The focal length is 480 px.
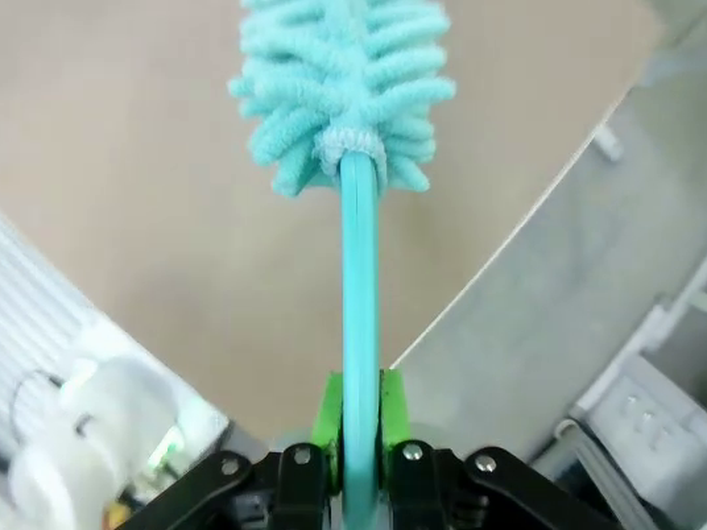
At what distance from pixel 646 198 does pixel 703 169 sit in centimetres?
27.1

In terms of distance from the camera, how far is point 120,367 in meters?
0.568

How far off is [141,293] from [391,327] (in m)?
0.240

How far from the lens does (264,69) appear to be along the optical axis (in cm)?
13.2

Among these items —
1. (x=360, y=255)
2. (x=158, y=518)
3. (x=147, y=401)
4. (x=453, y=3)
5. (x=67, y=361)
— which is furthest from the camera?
(x=67, y=361)

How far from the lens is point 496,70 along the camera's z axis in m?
0.385

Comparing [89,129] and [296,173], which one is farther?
[89,129]

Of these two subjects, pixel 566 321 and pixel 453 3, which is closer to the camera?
pixel 453 3

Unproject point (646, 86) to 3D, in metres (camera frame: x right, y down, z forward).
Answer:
(0.915, -0.546, 1.210)

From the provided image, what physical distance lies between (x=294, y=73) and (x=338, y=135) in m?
0.025

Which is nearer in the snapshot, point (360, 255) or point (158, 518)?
point (158, 518)

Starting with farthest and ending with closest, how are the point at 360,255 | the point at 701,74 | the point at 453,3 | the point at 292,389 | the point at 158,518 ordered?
the point at 701,74
the point at 292,389
the point at 453,3
the point at 360,255
the point at 158,518

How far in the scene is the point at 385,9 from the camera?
131mm

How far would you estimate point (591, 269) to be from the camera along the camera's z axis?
1.326 metres

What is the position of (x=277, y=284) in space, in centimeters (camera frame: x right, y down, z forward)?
(-6.8, 1.7, 42.5)

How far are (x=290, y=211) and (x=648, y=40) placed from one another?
0.393m

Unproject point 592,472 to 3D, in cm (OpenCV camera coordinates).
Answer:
(67.4, 58.1, 113.3)

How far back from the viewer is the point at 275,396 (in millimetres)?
448

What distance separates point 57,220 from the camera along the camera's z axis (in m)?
0.414

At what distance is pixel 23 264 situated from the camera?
1.855 ft

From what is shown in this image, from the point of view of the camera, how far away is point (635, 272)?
132.8cm

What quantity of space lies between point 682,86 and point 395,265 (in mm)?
1414

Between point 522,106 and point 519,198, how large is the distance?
0.083m
